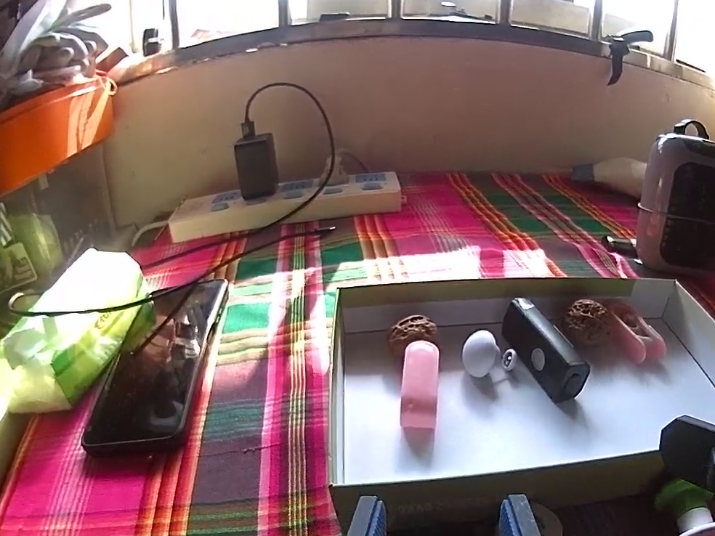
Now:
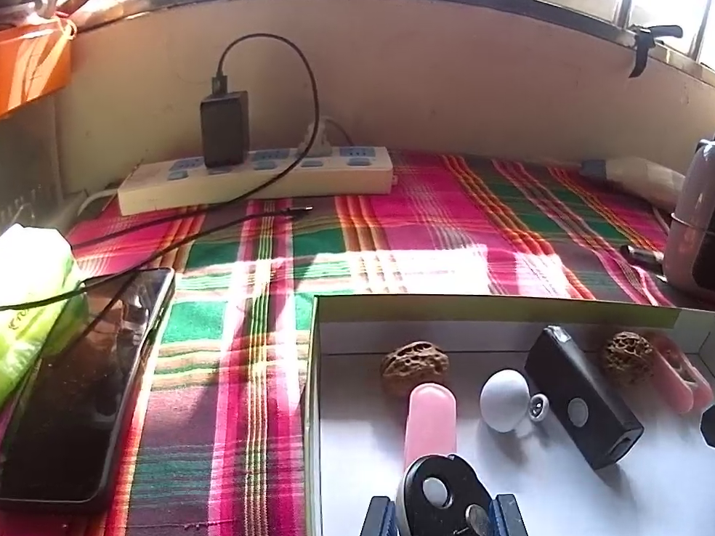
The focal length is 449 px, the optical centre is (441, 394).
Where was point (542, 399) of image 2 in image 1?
[512, 353]
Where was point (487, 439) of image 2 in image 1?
[469, 383]
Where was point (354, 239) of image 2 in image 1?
[371, 249]
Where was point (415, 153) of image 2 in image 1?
[424, 174]
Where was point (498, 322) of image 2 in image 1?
[479, 299]
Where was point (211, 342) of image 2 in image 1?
[260, 330]
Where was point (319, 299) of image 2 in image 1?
[340, 290]
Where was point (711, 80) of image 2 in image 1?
[691, 78]
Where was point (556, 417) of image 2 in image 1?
[524, 365]
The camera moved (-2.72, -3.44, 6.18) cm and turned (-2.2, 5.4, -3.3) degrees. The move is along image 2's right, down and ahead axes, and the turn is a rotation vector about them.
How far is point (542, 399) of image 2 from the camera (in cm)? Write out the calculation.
In image 1: (512, 353)
Lens distortion: small
Corrected for the turn = (512, 353) rotated by (2.2, -5.4, 3.3) degrees = (472, 339)
Shift in x = 472 − 542 = -70 px
Pixels from centre = 472 − 441 = 31 px
Depth = (focal length × move right − pixels from centre × move ahead) / shift = (449 × (-2.72) − 31 × 6.18) / (-70) = (-1221.28 − 191.58) / (-70) = -1412.86 / (-70) = 20.2 cm
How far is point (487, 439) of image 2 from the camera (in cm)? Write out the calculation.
In image 1: (469, 383)
Lens distortion: small
Corrected for the turn = (469, 383) rotated by (2.2, -5.4, 3.3) degrees = (428, 366)
Shift in y = 366 − 439 = -73 px
Pixels from centre = 366 − 394 = -28 px
Depth = (focal length × move down − pixels from centre × move ahead) / shift = (449 × (-3.44) − (-28) × 6.18) / (-73) = (-1544.56 − (-173.04)) / (-73) = -1371.52 / (-73) = 18.8 cm
